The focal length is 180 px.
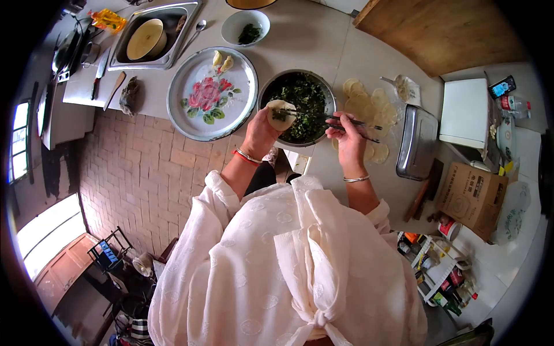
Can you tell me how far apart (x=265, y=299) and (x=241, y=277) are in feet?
0.12

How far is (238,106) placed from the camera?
516 millimetres

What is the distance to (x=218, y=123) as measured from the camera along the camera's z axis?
527mm

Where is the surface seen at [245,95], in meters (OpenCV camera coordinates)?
(-0.116, -0.247, 0.510)

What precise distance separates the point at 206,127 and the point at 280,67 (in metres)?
0.31

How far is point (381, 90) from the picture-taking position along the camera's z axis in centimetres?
51.6

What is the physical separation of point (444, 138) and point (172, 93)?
1.08 m

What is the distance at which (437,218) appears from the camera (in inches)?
25.84

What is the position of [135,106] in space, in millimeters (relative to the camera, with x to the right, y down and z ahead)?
(-580, -266, 480)

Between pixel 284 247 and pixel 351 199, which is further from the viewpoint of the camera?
pixel 351 199

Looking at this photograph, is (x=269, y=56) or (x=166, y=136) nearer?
(x=269, y=56)

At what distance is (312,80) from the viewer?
0.47 metres

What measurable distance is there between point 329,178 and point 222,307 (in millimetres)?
509

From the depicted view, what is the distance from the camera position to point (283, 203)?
25.9cm

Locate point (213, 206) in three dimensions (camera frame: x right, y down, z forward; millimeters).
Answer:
(-144, 69, 350)

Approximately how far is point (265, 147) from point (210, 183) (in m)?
0.15

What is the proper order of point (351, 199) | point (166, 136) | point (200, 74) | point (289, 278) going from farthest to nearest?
point (166, 136) > point (200, 74) > point (351, 199) > point (289, 278)

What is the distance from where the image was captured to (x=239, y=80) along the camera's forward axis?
0.50m

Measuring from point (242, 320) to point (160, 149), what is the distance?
60.93 inches

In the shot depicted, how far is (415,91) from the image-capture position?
0.50 m

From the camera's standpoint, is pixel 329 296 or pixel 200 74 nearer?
pixel 329 296

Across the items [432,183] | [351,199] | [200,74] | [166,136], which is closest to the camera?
[351,199]

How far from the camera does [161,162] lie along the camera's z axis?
1.28 m
